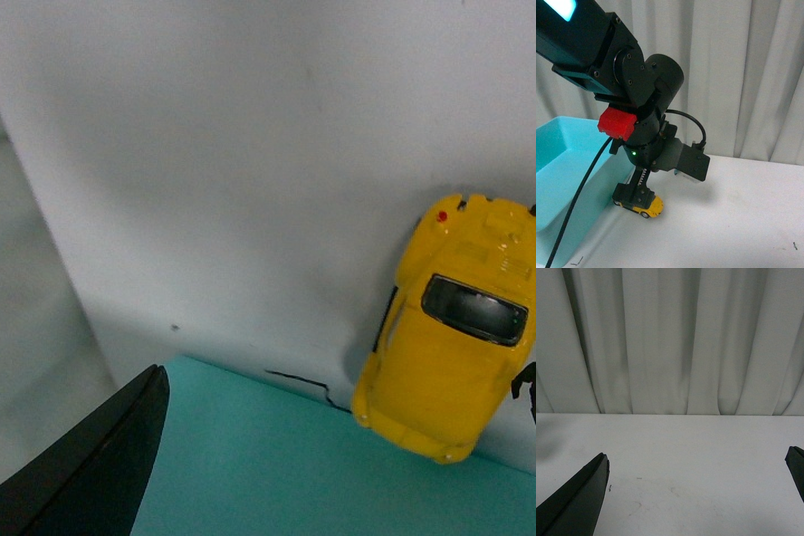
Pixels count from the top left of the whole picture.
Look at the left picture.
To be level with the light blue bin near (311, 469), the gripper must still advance 3.5 centimeters.
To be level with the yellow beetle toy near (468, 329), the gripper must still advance 1.2 centimeters.
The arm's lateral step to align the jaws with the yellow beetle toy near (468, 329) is 3.3 centimeters right.
